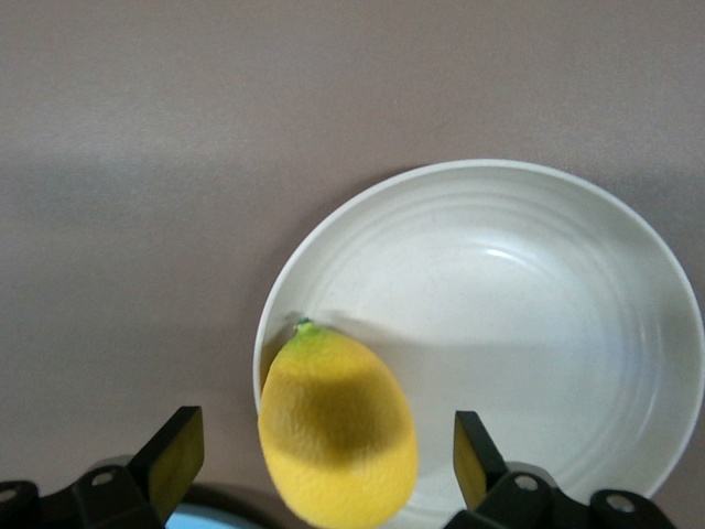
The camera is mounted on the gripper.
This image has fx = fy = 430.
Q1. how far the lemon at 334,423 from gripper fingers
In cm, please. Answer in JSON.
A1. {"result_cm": 0.7}

